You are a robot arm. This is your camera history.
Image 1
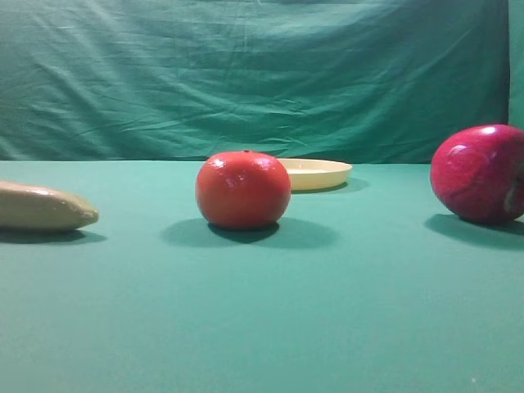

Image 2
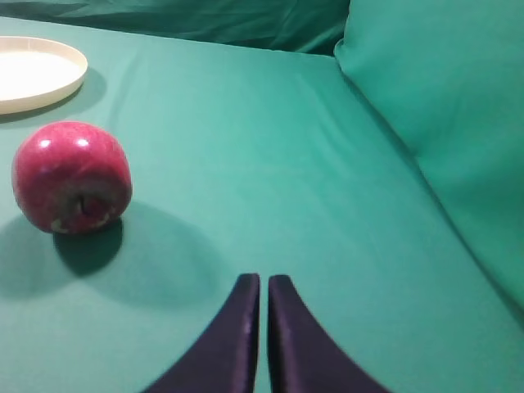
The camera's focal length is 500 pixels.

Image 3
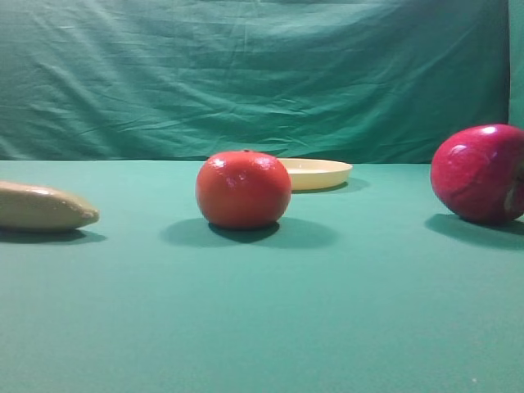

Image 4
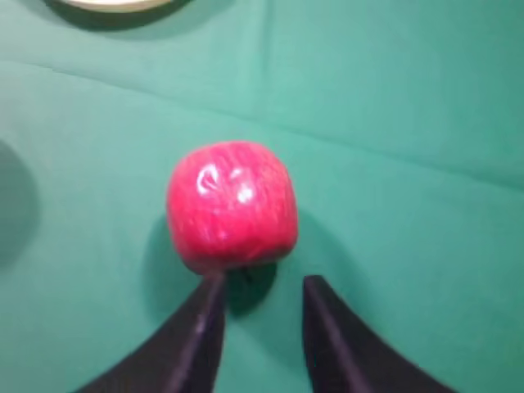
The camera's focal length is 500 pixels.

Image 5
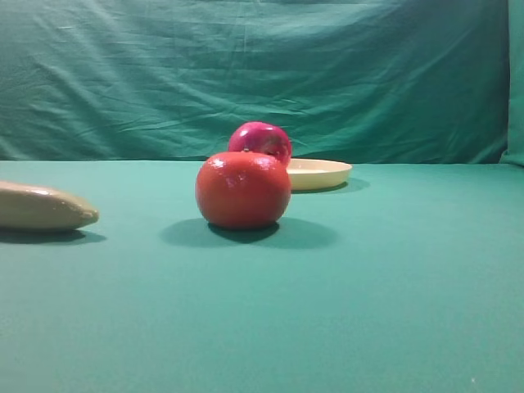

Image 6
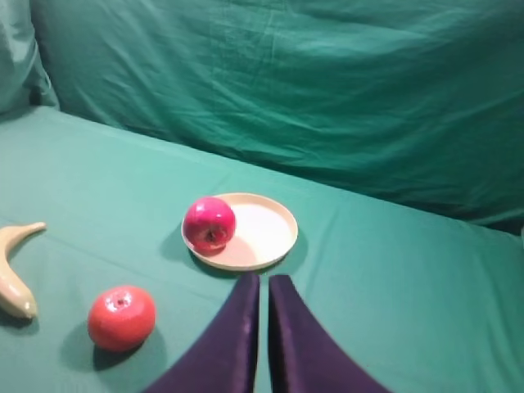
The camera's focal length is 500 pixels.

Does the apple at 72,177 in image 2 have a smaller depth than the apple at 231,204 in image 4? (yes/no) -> no
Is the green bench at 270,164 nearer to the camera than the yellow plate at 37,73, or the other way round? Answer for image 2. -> the green bench
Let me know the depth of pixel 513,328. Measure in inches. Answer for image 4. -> 11.6 inches
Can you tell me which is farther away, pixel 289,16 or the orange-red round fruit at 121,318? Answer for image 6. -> pixel 289,16
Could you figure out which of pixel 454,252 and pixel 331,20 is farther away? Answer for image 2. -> pixel 331,20
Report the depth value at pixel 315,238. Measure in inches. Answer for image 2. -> 13.3 inches
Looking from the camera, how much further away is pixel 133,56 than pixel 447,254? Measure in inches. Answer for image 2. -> 8.1 inches
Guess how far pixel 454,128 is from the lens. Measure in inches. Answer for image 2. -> 14.9 inches
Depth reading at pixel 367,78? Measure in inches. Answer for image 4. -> 13.3 inches
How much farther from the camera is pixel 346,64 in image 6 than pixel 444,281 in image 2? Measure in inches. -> 14.6 inches
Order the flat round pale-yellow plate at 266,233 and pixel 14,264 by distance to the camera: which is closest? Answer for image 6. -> pixel 14,264
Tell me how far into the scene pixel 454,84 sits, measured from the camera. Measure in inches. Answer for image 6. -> 25.8 inches
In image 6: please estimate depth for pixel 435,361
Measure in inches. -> 19.6 inches
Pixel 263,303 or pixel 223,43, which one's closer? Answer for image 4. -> pixel 263,303
